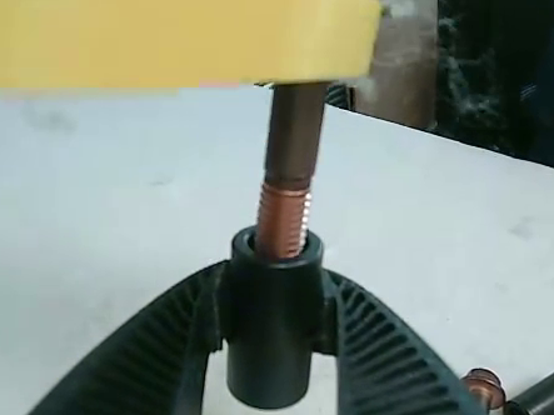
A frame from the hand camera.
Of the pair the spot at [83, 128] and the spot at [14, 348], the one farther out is the spot at [83, 128].
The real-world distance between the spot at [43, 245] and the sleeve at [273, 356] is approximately 0.302 m.
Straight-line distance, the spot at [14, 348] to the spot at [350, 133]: 0.316 m.
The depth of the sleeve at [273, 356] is 0.126 m.
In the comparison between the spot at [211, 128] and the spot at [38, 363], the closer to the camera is the spot at [38, 363].
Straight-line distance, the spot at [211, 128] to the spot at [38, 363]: 0.284 m.
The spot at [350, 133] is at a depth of 0.502 m.
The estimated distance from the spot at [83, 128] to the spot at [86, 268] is 0.209 m.
